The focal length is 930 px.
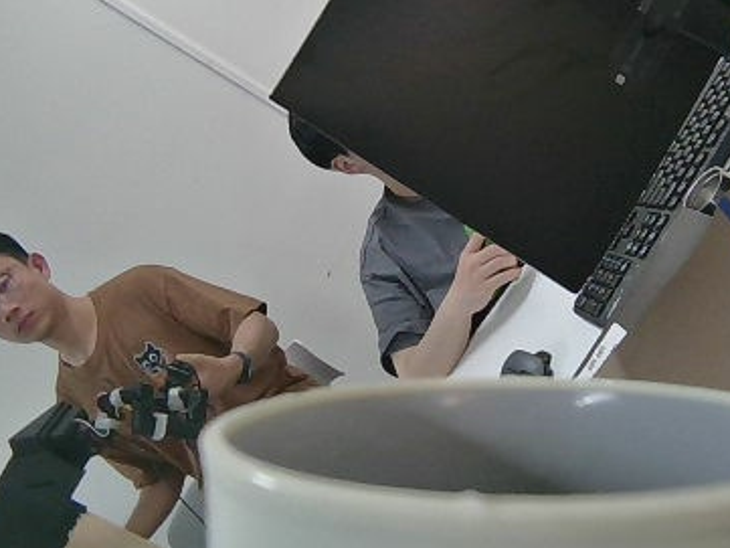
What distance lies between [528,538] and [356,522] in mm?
17

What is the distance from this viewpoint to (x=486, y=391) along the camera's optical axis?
0.161 meters

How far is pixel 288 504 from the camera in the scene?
9.8cm

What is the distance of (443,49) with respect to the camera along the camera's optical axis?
765 mm

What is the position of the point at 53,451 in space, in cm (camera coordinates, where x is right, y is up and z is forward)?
(-51.5, -29.5, 160.1)

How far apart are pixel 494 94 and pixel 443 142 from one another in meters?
0.060

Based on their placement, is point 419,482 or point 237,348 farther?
point 237,348

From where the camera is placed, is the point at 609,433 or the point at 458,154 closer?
the point at 609,433

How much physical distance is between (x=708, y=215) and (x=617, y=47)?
0.553ft

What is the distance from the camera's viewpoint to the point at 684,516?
9.1cm

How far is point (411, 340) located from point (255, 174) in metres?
1.241

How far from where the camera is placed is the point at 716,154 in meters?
0.968

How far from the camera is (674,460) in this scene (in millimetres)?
151

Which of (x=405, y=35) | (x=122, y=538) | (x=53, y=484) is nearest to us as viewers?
(x=405, y=35)

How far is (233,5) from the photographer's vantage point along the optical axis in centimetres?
256.7

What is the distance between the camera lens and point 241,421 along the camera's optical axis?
0.137 metres

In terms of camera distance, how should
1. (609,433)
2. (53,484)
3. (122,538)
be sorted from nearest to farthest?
(609,433) → (53,484) → (122,538)

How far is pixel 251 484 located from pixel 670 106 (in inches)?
30.55

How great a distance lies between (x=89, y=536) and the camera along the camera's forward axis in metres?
1.699

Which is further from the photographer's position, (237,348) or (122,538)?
(237,348)

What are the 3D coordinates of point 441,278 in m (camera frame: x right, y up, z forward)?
(0.136, -0.007, 1.643)

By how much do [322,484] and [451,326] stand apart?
139.4 centimetres

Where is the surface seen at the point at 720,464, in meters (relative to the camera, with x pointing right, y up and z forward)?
(0.057, -0.030, 0.146)
